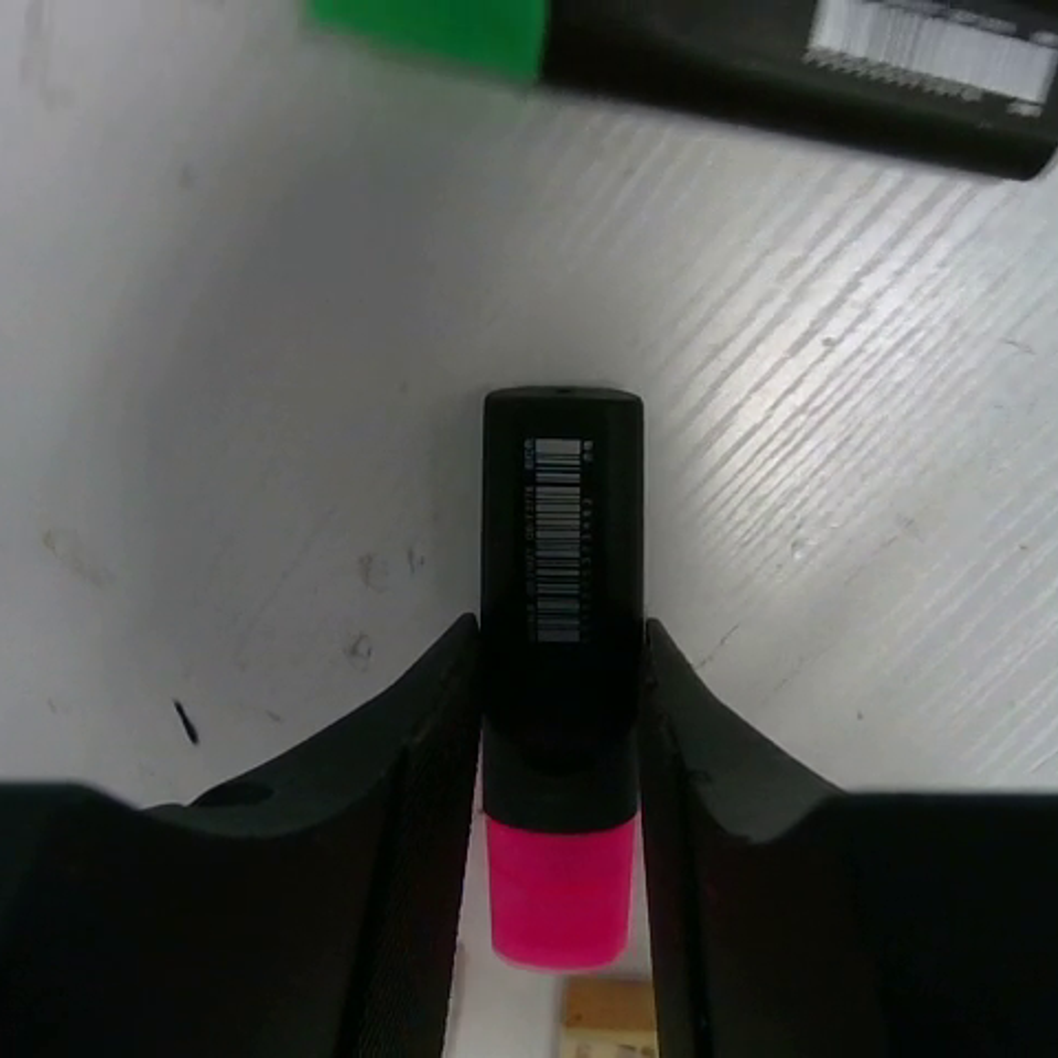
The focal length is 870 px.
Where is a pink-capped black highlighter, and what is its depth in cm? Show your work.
Position in the image: (560, 607)
Endpoints: (562, 389), (562, 970)
Apparent size = 970 - 389 = 581 px
True size ~ 9.3 cm
Distance from the camera = focal length * true size / apparent size = 870 * 9.3 / 581 = 13.9 cm
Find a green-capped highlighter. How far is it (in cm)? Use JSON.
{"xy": [957, 82], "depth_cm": 11.4}
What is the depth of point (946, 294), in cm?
13.4
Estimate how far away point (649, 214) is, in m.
0.13
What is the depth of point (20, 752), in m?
0.16
